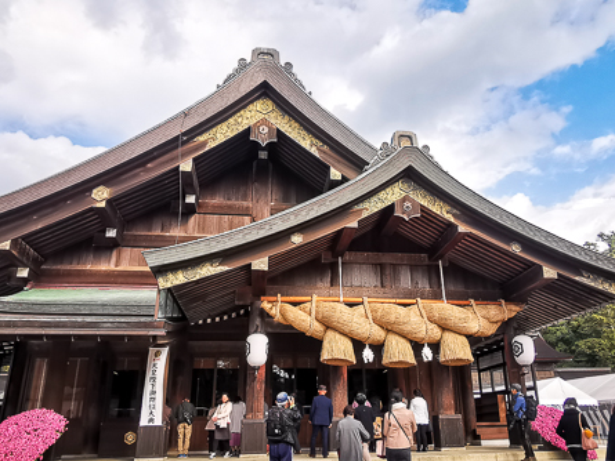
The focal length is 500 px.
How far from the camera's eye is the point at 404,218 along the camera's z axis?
34.0 feet

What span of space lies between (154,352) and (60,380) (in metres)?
3.26

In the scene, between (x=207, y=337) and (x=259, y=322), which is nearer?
(x=259, y=322)

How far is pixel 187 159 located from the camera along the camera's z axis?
1218 cm

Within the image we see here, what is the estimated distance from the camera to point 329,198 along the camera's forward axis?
32.9 feet

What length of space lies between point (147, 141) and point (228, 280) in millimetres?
4146

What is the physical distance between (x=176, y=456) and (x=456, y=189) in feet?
28.4

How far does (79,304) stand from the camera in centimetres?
1070

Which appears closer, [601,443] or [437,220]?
[437,220]

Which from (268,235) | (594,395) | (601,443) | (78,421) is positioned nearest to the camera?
(268,235)

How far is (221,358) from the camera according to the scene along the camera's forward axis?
41.9ft

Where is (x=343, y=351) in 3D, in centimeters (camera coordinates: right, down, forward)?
(75, 244, 998)

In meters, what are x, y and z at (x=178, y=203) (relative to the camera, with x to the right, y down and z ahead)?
(-3.35, -0.71, 13.31)

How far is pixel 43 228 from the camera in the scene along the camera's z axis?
11444mm

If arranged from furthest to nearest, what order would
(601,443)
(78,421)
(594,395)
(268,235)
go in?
(594,395), (601,443), (78,421), (268,235)

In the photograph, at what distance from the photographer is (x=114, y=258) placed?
12.8m

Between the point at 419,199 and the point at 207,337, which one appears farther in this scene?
the point at 207,337

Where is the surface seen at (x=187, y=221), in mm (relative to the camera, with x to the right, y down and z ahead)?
(-3174, -241, 13470)

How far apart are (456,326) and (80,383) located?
28.7ft

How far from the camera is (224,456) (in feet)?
35.4

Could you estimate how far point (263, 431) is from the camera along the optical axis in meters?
9.66

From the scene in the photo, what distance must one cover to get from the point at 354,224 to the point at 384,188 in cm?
102

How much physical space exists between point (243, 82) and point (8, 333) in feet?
25.4
